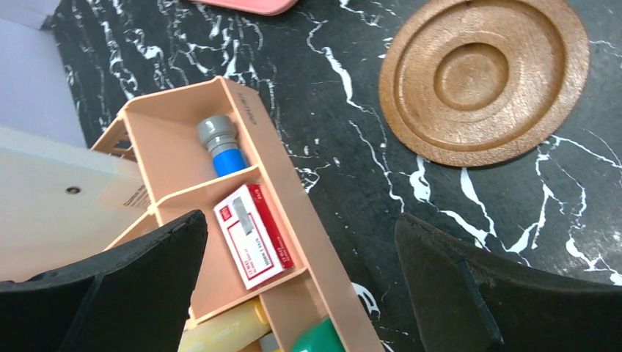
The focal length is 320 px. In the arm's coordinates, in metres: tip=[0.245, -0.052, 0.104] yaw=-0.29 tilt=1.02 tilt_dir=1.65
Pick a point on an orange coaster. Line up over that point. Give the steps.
Orange coaster: pixel (486, 62)
Spot straight below the gripper: (366, 208)
Gap right in the image ≈ 0.078 m
Gap up in the image ≈ 0.088 m
Image right, in the arm's axes = (cos(yaw), sin(yaw)) = (cos(-0.29), sin(-0.29)) = (0.958, -0.286)
Image up, in the arm's axes = (-sin(yaw), cos(yaw)) = (0.286, 0.958)
Move = gap right × image right + gap up × image up = 0.078 × (0.958, -0.286) + 0.088 × (0.286, 0.958) = (0.100, 0.062) m
New position = tip + move = (0.245, -0.052) + (0.100, 0.062) = (0.345, 0.010) m
Length of the move = √(0.100² + 0.062²) = 0.118 m
Lined up to begin with (within 0.02 m)? 0.118 ≥ 0.02, so no
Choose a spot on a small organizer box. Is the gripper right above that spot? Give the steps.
Small organizer box: pixel (149, 136)
Spot straight below the gripper: (366, 208)
Gap right in the image ≈ -0.143 m
Gap up in the image ≈ 0.054 m
Image right, in the arm's axes = (cos(yaw), sin(yaw)) = (cos(-0.29), sin(-0.29)) = (0.958, -0.286)
Image up, in the arm's axes = (-sin(yaw), cos(yaw)) = (0.286, 0.958)
Move = gap right × image right + gap up × image up = -0.143 × (0.958, -0.286) + 0.054 × (0.286, 0.958) = (-0.122, 0.093) m
New position = tip + move = (0.245, -0.052) + (-0.122, 0.093) = (0.123, 0.041) m
Length of the move = √((-0.122)² + 0.093²) = 0.153 m
Lined up (within 0.02 m)? 0.153 ≥ 0.02, so no
